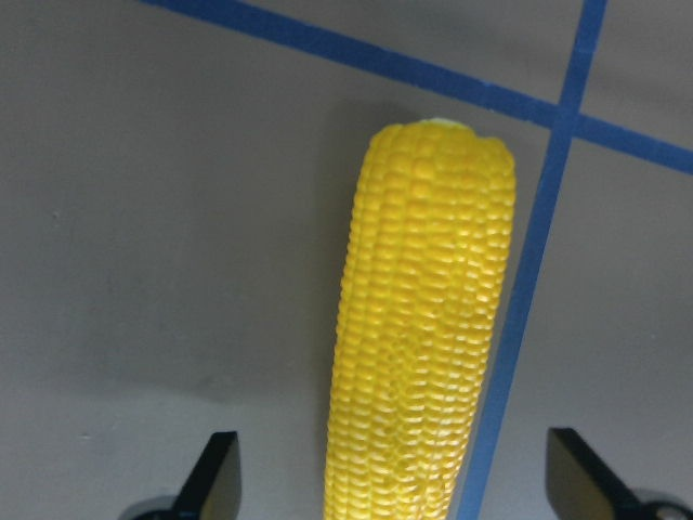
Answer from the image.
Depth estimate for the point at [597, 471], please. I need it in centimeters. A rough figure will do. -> 12 cm.
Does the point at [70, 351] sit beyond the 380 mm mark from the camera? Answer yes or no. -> No.
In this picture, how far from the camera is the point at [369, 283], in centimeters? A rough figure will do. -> 15 cm.
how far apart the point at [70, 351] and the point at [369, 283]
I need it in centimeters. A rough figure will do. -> 10 cm.
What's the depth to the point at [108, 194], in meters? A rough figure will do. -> 0.17 m.
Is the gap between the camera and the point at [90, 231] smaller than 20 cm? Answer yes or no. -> Yes.
